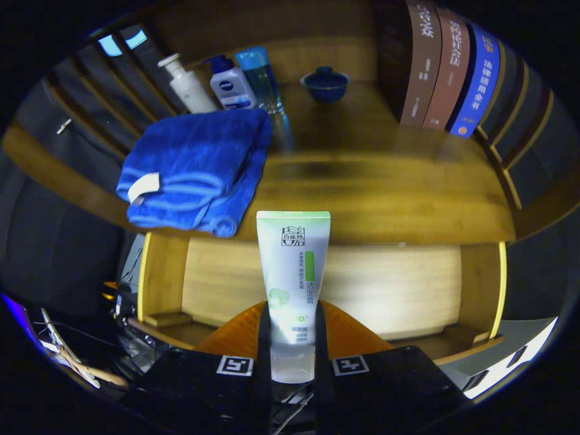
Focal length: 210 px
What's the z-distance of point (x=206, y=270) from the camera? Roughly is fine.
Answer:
Somewhere near 33 centimeters.
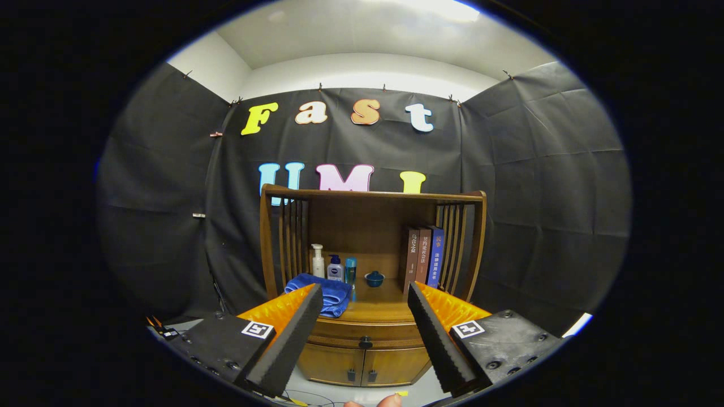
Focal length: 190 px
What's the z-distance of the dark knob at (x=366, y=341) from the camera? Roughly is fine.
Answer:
Somewhere near 37 centimeters.
